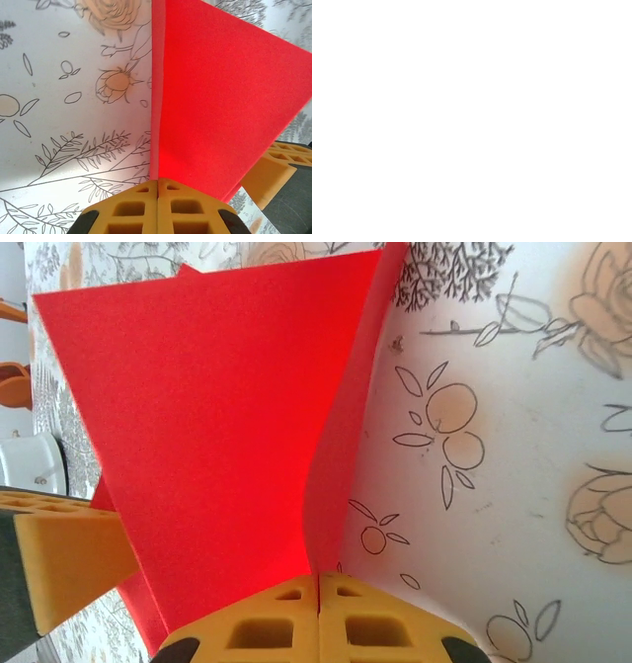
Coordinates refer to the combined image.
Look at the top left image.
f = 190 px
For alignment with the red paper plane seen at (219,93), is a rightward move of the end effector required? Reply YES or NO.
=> YES
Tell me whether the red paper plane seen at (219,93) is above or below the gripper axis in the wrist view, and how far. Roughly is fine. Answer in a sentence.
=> Moving 4 cm up aligns it.
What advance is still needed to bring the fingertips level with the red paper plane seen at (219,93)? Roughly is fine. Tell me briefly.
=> 3 cm or so.
